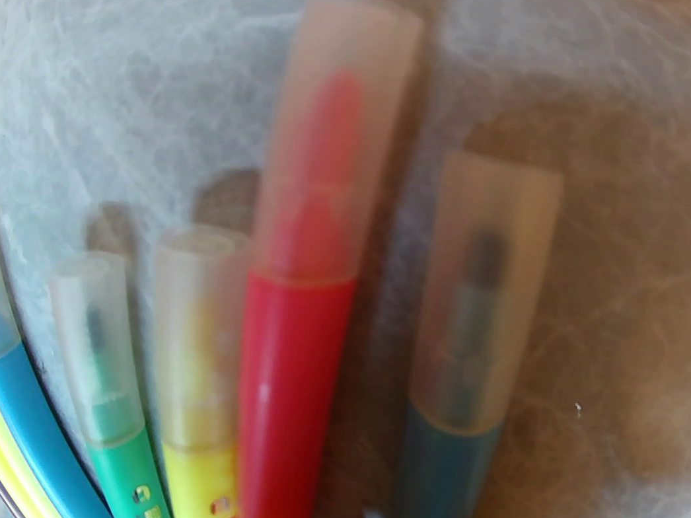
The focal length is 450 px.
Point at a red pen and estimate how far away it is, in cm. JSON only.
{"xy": [353, 51], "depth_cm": 4.8}
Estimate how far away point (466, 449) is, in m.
0.065
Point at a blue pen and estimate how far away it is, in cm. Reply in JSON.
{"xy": [497, 211], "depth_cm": 5.3}
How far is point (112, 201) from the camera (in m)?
0.063
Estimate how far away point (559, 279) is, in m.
0.063
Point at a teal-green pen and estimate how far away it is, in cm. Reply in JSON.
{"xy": [89, 286], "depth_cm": 6.2}
